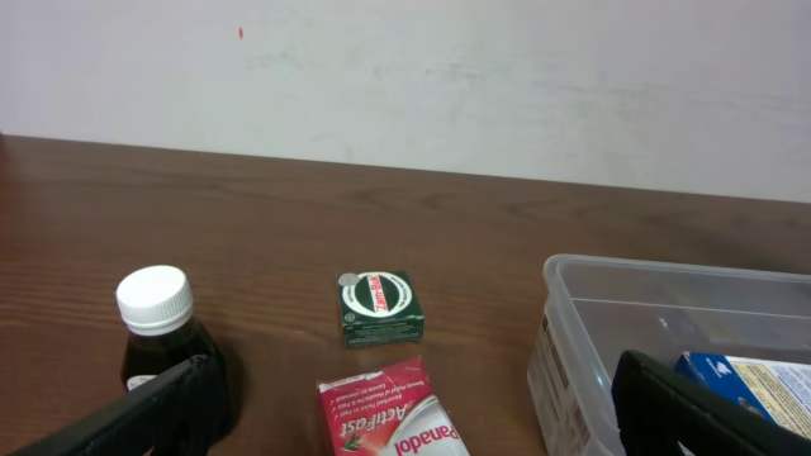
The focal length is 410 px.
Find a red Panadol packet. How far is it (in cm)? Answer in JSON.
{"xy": [382, 409], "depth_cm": 23.5}
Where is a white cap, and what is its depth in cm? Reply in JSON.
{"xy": [153, 293], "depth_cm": 19.1}
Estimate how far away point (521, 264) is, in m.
0.436
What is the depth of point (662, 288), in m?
0.283
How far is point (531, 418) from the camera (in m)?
0.281
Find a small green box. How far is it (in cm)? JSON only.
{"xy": [382, 310], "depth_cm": 32.0}
